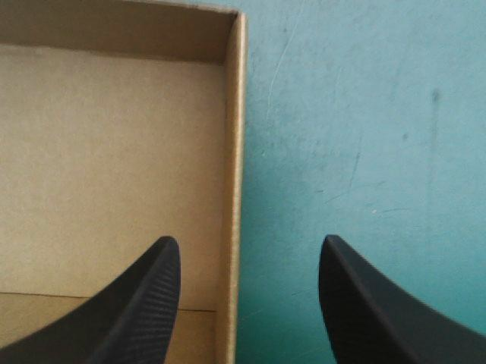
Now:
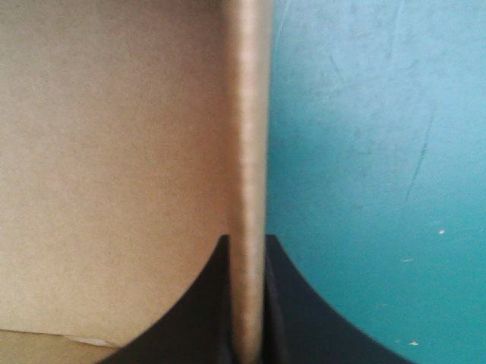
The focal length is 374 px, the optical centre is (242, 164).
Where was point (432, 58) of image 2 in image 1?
[358, 102]
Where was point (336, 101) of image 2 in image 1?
[305, 123]
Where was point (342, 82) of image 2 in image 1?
[309, 112]
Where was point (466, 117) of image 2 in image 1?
[380, 137]
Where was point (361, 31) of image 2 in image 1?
[319, 85]
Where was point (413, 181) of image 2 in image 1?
[352, 176]
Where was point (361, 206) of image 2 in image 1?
[322, 191]
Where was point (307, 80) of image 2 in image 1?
[288, 110]
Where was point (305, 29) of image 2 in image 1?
[288, 82]
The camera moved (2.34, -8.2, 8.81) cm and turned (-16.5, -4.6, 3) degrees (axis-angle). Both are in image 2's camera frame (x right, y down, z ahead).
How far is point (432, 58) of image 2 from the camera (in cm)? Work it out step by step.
In image 1: (358, 102)
Lens distortion: small
With the camera's turn undone = (358, 102) rotated by (16.5, 4.6, -3) degrees = (399, -30)
Disparity in y = -30 - 58 = -88 px
Pixels from centre = -30 - 164 = -194 px
Depth = (focal length * move down - pixels from centre * move ahead) / disparity = (374 * (-8.2) - (-194) * 8.81) / (-88) = (-3066.8 - (-1709.14)) / (-88) = -1357.66 / (-88) = 15.4 cm
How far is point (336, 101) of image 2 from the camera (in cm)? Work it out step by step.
In image 1: (305, 123)
Lens distortion: small
With the camera's turn undone = (305, 123) rotated by (16.5, 4.6, -3) degrees = (337, 1)
Disparity in y = 1 - 101 = -100 px
Pixels from centre = 1 - 164 = -163 px
Depth = (focal length * move down - pixels from centre * move ahead) / disparity = (374 * (-8.2) - (-163) * 8.81) / (-100) = (-3066.8 - (-1436.03)) / (-100) = -1630.77 / (-100) = 16.3 cm
